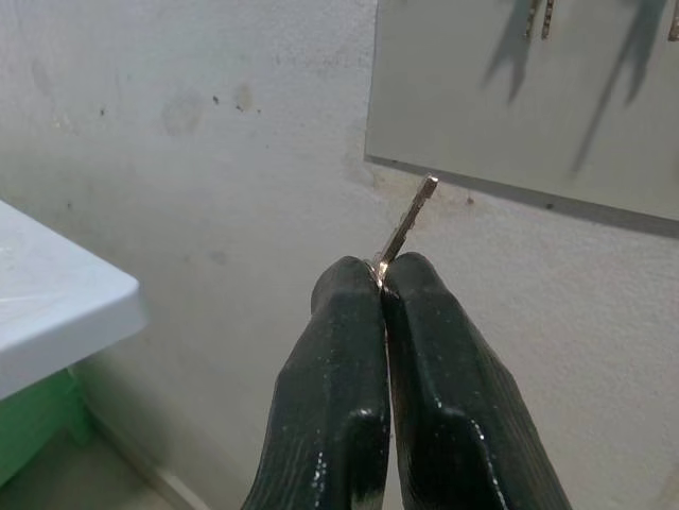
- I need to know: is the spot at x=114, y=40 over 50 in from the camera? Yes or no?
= no
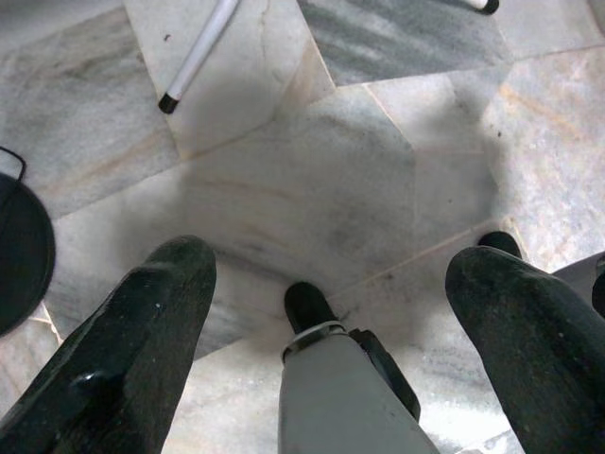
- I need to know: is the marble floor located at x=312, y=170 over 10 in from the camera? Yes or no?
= yes
